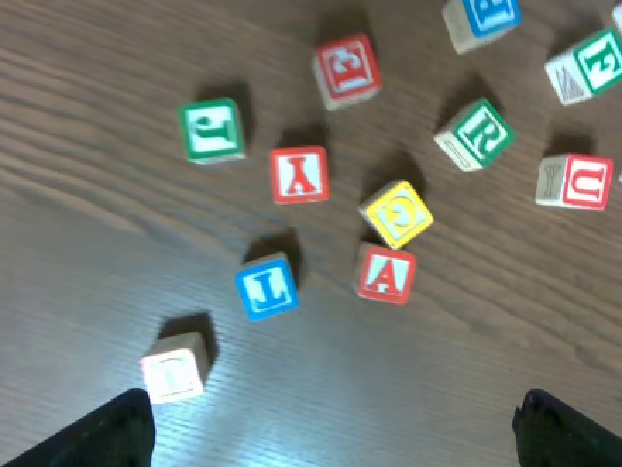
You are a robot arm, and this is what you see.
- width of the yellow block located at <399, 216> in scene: 0.030 m
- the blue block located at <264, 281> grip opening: 0.031 m
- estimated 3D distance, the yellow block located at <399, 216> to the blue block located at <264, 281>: 0.086 m
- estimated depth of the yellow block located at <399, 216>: 0.266 m
